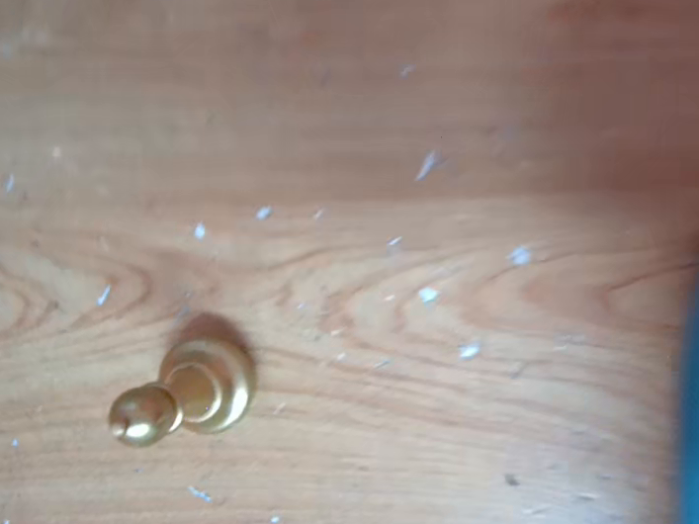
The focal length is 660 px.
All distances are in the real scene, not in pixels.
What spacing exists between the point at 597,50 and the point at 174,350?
0.431ft

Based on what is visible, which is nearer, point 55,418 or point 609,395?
point 609,395

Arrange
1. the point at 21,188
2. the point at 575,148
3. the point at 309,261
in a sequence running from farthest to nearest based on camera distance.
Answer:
the point at 21,188, the point at 309,261, the point at 575,148

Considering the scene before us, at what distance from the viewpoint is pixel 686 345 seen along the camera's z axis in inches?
6.14

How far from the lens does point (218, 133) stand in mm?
192

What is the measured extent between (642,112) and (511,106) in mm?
33

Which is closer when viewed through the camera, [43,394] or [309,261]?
[309,261]

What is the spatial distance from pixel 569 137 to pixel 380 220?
0.053 meters

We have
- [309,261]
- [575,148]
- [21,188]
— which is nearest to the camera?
[575,148]

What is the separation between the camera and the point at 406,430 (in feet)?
0.601

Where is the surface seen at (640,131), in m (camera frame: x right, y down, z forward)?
(0.072, -0.031, 0.156)

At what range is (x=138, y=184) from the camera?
0.200 meters

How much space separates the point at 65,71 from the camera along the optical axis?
0.204 metres

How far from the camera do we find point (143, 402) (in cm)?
16.6

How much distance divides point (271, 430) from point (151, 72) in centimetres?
9.3

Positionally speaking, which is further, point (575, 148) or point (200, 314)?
point (200, 314)

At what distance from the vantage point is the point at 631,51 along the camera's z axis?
0.156m

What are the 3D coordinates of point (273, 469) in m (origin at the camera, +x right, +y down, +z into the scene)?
(-0.019, 0.055, 0.196)

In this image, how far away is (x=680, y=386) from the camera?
157 mm

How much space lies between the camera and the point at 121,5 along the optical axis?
0.197m

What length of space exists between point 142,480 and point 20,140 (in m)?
0.092

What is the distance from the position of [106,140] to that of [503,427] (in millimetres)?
127

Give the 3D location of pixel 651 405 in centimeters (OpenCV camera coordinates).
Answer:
(7.9, 3.5, 16.0)
